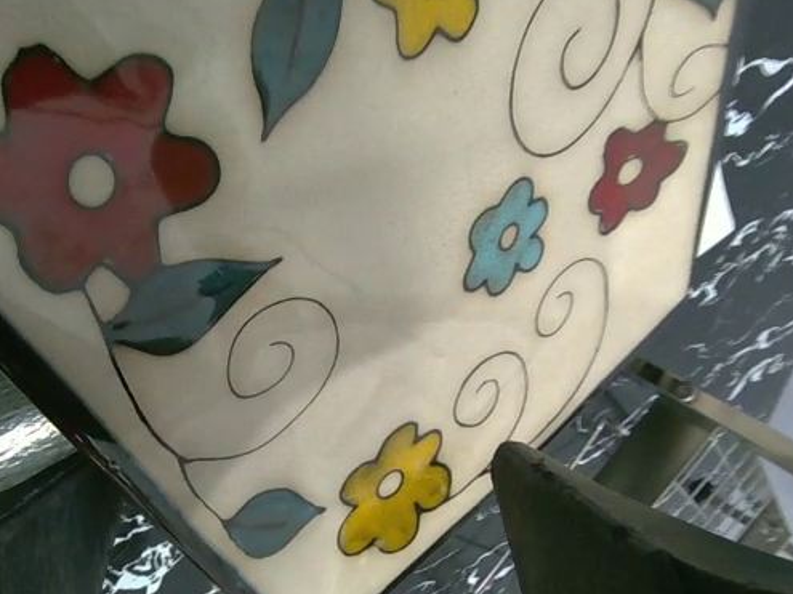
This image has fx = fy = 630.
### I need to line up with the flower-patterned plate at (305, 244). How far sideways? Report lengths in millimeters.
left 2

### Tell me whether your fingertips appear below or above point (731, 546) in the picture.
above

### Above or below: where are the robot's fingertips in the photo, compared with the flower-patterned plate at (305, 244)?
below

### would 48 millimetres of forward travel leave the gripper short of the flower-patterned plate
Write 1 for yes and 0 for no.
0

